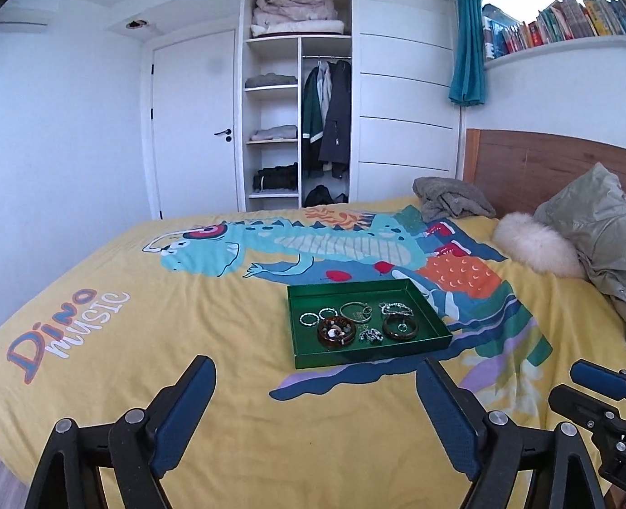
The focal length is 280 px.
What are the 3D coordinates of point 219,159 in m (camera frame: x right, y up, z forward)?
(-0.813, 0.841, 2.263)

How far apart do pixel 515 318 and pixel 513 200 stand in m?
0.84

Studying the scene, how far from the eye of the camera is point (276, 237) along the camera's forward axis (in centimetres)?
100.9

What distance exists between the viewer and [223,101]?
2054 mm

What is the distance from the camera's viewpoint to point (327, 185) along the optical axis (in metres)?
2.08

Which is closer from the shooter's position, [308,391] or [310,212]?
[308,391]

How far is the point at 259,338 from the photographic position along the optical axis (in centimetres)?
51.2

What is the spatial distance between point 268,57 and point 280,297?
2074 millimetres

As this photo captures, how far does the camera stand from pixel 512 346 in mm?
419

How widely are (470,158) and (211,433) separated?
1727 millimetres

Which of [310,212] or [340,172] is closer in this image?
[310,212]

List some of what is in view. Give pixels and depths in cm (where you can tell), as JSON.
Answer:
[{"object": "shallow green tray", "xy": [373, 358], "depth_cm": 45.8}, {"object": "fur-trimmed jacket", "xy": [604, 244]}, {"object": "open wardrobe", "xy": [296, 95]}, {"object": "wooden headboard", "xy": [559, 163]}, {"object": "door", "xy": [194, 122], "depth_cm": 212.8}, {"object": "yellow dinosaur bedcover", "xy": [174, 317], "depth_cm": 56.3}]

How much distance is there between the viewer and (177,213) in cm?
247.2

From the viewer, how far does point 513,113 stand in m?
0.99

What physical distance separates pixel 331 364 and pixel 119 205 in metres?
2.35

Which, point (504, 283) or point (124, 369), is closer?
point (124, 369)

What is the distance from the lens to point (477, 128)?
1.37 m

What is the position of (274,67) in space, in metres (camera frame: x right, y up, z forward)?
(-0.317, 1.538, 1.899)
